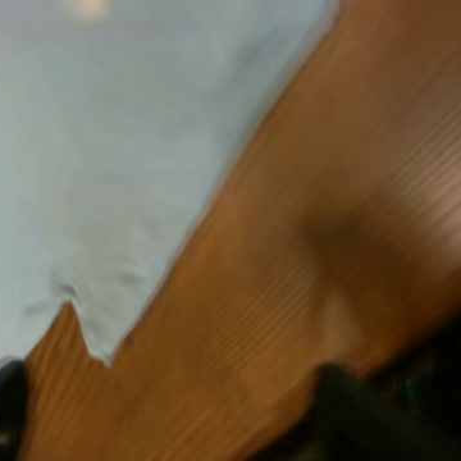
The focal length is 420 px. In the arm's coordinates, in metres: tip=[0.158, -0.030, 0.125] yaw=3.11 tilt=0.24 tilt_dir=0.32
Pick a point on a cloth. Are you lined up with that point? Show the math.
Cloth: at (5, 136)
Spot straight below the gripper: (232, 172)
Error right in the image ~ -0.127 m
Error up in the image ~ 0.009 m
Image right, in the arm's axes = (cos(yaw), sin(yaw)) = (cos(3.11), sin(3.11)) = (-1.000, 0.032)
Image up, in the arm's axes = (-sin(yaw), cos(yaw)) = (-0.032, -1.000)
Move = error right * image right + error up * image up = -0.127 * (-1.000, 0.032) + 0.009 * (-0.032, -1.000) = (0.127, -0.013) m
New position = tip + move = (0.158, -0.030) + (0.127, -0.013) = (0.285, -0.043) m
Length of the move = sqrt(0.127**2 + (-0.013)**2) = 0.128 m
Lined up (within 0.02 m)? 0.128 >= 0.02, so no
